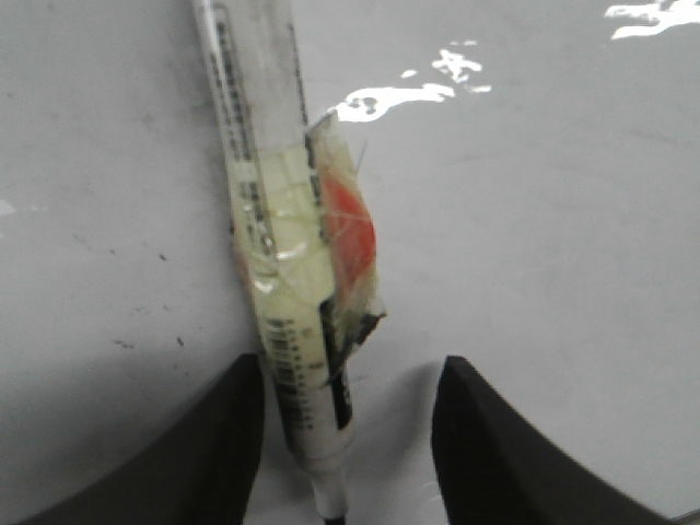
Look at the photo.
**How much distance separates the camera from the point at 416,253 (m)? Use a full sentence.**
The picture puts the point at 416,253 at a depth of 0.127 metres.

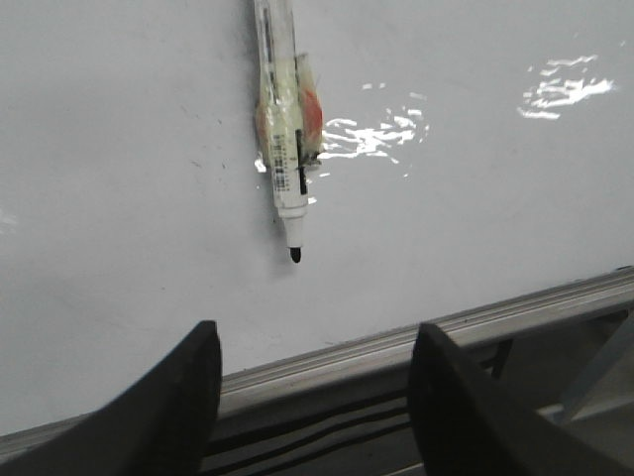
**How much distance separates the camera from the point at 431,53 (m)? Use a full sentence.**
The picture puts the point at 431,53 at a depth of 0.232 metres.

